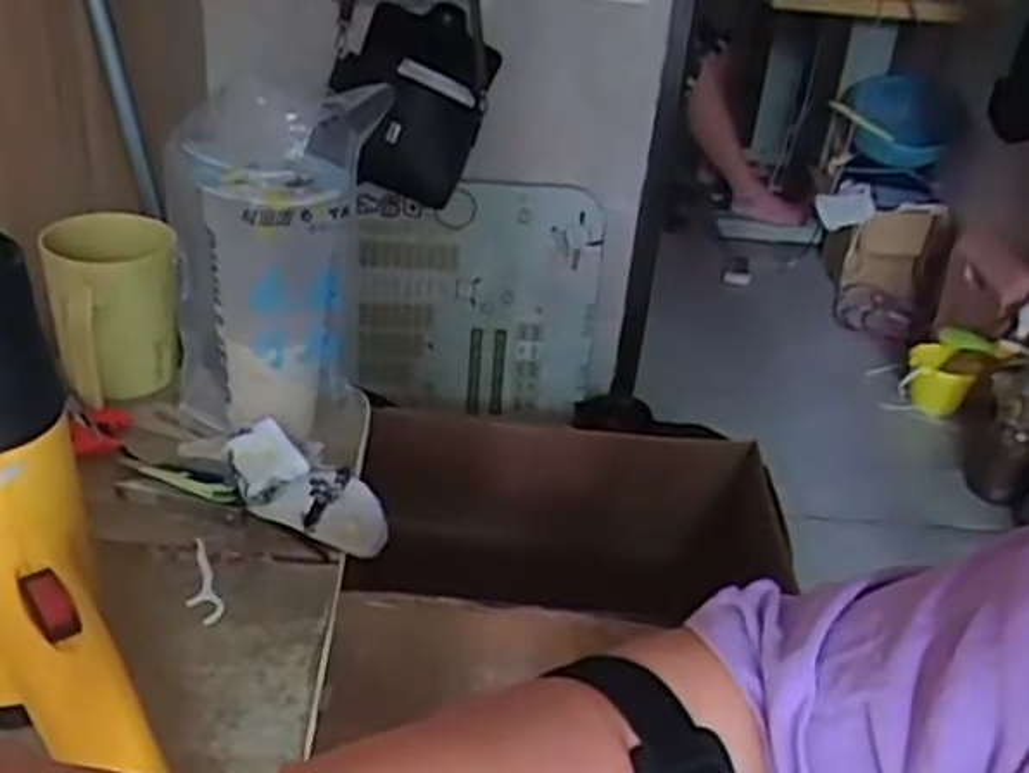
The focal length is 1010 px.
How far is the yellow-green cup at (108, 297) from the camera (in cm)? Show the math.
Edge pixels: (101, 212), (101, 407)
Real size ~ 13.1 cm
Size in pixels = 407 - 212 = 195 px
Depth = focal length * real size / size in pixels = 1010 * 13.1 / 195 = 67.9 cm
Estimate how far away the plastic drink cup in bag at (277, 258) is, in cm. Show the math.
Edge pixels: (284, 91), (229, 430)
Real size ~ 21.4 cm
Size in pixels = sqrt((284 - 229)**2 + (430 - 91)**2) = 343 px
Depth = focal length * real size / size in pixels = 1010 * 21.4 / 343 = 63.0 cm
